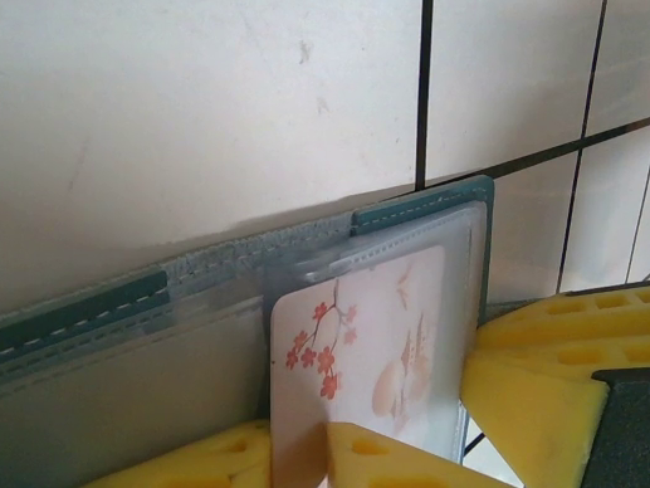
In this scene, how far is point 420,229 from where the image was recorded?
0.11 metres

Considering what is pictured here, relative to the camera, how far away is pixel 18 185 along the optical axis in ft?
0.19

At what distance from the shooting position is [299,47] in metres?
0.09

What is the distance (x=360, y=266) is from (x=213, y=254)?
30mm

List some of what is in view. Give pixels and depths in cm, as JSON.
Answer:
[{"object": "blossom-printed credit card", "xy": [377, 350], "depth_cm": 10.6}]

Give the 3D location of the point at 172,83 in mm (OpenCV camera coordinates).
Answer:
(-22, -23, 70)

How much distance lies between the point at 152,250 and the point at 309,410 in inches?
1.65

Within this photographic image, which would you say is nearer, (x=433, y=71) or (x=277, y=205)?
(x=277, y=205)

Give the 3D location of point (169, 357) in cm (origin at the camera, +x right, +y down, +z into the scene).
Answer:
(-2.5, 1.9, 7.9)

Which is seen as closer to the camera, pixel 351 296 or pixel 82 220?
pixel 82 220

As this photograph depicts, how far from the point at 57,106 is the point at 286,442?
65mm

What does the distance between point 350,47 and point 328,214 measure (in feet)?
0.10

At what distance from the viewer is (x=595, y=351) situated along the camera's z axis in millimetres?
119

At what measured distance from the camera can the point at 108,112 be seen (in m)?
0.06

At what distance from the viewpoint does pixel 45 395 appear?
0.07 m

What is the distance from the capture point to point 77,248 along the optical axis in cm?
6.5

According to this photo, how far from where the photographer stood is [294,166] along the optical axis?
3.54 inches

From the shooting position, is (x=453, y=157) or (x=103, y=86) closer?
(x=103, y=86)
